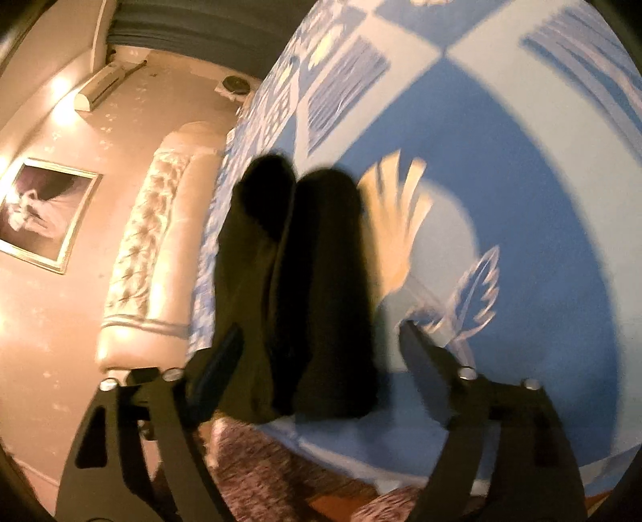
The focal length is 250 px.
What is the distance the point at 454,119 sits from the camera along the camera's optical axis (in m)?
0.122

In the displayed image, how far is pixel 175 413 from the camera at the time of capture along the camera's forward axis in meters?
0.053

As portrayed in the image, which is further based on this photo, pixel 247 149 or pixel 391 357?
pixel 247 149

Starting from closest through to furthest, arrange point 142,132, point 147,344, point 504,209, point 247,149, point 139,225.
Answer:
1. point 504,209
2. point 247,149
3. point 147,344
4. point 139,225
5. point 142,132

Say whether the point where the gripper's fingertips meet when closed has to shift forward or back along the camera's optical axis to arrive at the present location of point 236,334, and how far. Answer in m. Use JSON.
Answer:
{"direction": "back", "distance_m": 0.032}

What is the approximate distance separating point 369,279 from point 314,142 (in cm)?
21.5

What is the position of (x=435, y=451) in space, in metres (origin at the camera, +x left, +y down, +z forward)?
(-0.058, 0.099, 0.090)

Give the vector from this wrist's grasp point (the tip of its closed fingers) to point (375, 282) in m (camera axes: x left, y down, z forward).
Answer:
(-0.033, -0.021, 0.032)

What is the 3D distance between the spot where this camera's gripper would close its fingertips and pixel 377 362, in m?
0.045

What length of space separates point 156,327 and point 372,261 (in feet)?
4.423

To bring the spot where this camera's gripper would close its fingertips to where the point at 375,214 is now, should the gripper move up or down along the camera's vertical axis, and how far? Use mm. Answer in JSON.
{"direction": "up", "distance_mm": 69}

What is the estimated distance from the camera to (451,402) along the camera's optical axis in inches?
2.54

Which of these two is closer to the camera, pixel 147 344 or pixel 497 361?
pixel 497 361

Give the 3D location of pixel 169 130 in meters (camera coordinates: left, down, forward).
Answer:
(1.482, -1.239, 1.811)

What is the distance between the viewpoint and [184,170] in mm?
1514

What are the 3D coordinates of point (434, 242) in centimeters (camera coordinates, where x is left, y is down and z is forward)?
(-6.1, -0.9, 12.8)

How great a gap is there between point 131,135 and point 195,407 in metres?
2.648

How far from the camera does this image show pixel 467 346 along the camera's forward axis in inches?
3.83

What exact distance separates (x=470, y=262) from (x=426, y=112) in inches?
4.42

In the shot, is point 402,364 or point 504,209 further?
point 402,364

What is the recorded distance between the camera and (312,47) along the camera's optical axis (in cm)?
46.3

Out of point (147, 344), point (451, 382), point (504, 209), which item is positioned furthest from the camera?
point (147, 344)

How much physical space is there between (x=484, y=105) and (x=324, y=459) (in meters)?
0.283

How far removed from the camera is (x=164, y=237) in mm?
1302

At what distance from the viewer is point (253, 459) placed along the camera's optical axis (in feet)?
1.082

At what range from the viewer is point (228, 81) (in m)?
2.159

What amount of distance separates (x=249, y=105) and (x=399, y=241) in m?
1.963
